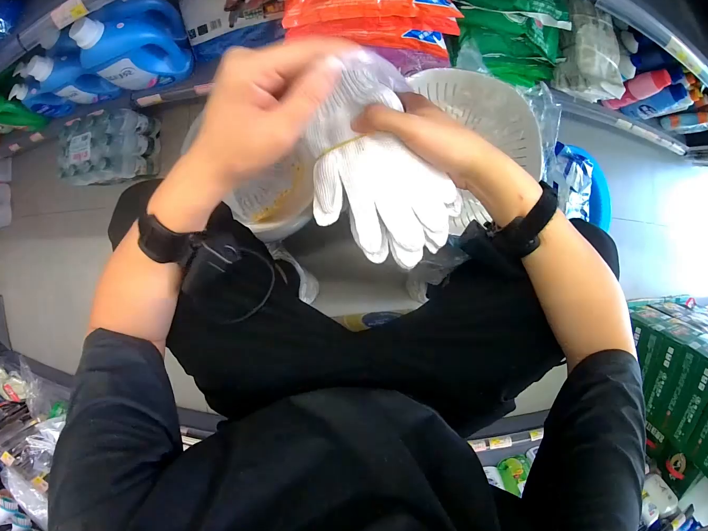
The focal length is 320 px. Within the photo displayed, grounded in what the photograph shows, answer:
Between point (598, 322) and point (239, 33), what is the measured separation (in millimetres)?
781

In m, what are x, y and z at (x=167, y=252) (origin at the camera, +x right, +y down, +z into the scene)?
(-0.159, -0.010, 0.244)

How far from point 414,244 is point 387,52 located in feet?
1.451

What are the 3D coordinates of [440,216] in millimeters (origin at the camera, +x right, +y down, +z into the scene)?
(85, -46, 304)

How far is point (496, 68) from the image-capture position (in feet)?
1.804

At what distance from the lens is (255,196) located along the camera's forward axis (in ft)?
2.113

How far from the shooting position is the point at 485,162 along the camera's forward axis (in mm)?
259

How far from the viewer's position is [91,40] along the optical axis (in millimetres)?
313

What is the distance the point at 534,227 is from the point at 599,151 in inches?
59.07

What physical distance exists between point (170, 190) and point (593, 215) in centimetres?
89.1

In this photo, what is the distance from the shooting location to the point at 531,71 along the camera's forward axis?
542 mm

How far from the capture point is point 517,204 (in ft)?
0.845

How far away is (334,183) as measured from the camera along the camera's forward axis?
309mm

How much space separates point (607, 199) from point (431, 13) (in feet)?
2.116

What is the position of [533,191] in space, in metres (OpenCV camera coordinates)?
(0.165, -0.064, 0.255)

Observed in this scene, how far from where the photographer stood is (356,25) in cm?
45.3

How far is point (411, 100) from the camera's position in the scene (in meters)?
0.297

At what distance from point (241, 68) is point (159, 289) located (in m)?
0.212
